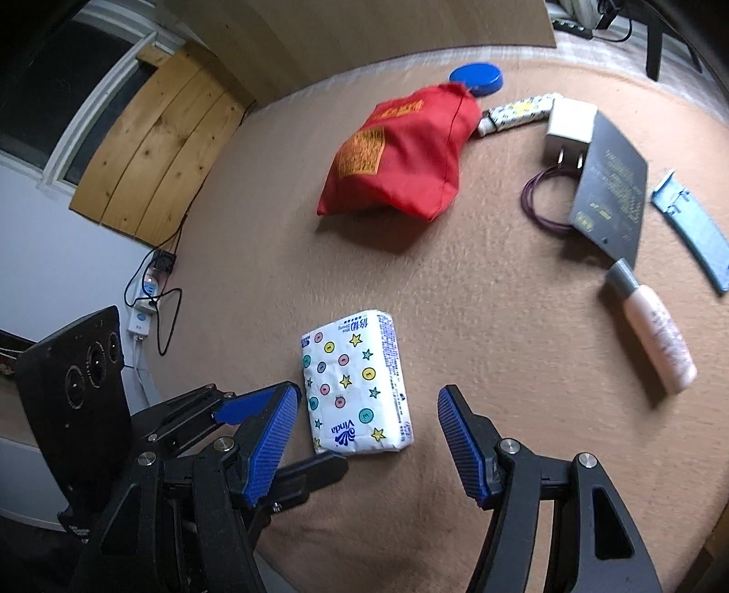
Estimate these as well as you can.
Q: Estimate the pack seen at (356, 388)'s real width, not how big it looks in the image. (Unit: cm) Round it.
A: 6 cm
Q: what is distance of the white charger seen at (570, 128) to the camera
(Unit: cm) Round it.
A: 11 cm
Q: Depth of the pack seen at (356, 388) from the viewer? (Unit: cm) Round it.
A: 14 cm
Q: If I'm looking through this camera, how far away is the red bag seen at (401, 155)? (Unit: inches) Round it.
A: 6 in
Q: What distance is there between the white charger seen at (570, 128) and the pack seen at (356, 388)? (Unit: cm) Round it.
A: 20 cm
